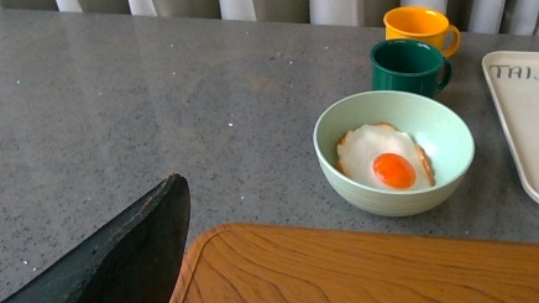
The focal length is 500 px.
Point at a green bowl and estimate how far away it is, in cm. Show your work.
Pixel: (443, 134)
Edges: (317, 153), (472, 153)
Size in the image = 472 - 317 = 155 px
Actual size ≈ 12.2 cm
Depth = focal length * actual size / size in the image = 500 * 12.2 / 155 = 39.4 cm
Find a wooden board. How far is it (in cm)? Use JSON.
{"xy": [272, 301], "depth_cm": 32.2}
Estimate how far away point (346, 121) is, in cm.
44.1
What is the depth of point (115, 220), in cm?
8.2
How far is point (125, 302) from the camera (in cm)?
7.6
